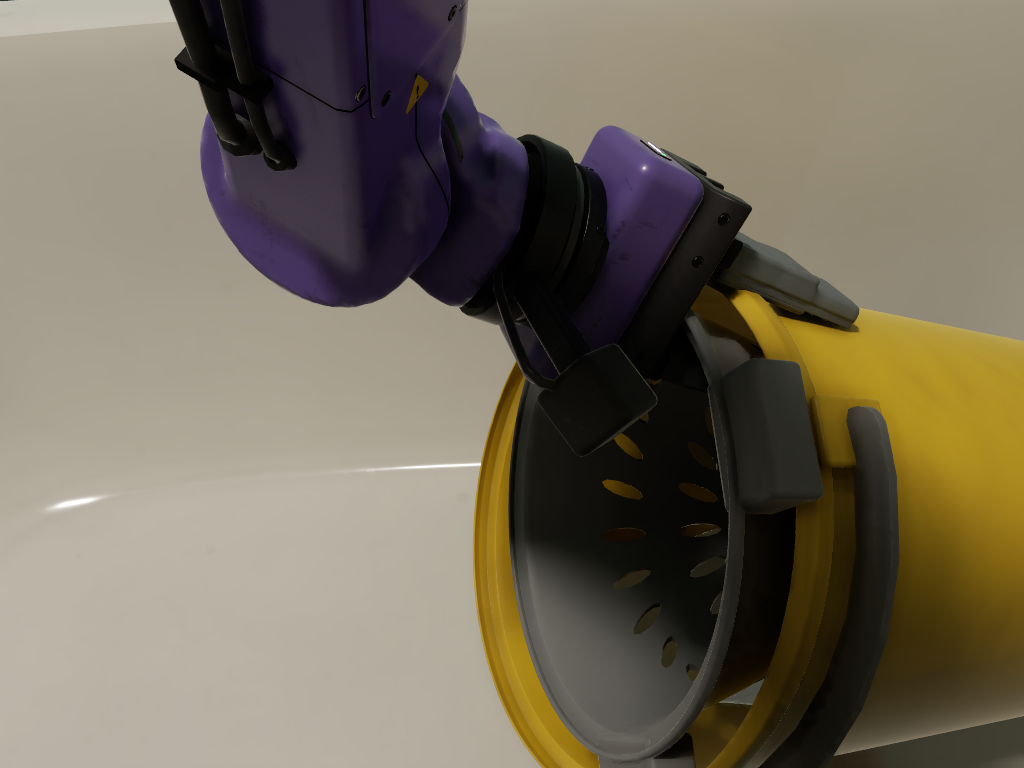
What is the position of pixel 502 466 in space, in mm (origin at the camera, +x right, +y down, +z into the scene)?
(-7, 60, 616)

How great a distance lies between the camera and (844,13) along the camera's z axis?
59.3 centimetres

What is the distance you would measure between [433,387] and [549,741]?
36.7 centimetres

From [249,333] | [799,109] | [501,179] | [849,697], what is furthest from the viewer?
[249,333]

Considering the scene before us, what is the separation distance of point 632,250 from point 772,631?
0.518 feet

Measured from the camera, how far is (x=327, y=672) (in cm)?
67.2

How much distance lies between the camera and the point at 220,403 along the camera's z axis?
31.54 inches

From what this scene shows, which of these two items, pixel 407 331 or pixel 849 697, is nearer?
pixel 849 697

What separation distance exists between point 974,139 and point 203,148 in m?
0.599

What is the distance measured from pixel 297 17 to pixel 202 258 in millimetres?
591

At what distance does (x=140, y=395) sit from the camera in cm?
79.2

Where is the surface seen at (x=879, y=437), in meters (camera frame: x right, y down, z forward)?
(0.125, 0.018, 0.288)

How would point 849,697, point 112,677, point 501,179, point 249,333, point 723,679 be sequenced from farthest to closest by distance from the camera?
1. point 249,333
2. point 112,677
3. point 723,679
4. point 849,697
5. point 501,179

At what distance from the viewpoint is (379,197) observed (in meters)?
0.245

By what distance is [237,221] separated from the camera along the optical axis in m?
0.279

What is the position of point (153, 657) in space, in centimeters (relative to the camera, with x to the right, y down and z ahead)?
(-29.4, 22.4, 69.2)

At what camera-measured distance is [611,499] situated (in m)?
0.493

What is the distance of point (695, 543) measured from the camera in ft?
1.605

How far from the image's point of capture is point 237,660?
685 mm

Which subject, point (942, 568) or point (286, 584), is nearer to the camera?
point (942, 568)

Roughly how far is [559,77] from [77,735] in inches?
24.25

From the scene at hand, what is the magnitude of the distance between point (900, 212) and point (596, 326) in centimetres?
47.9

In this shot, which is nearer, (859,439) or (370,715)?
(859,439)
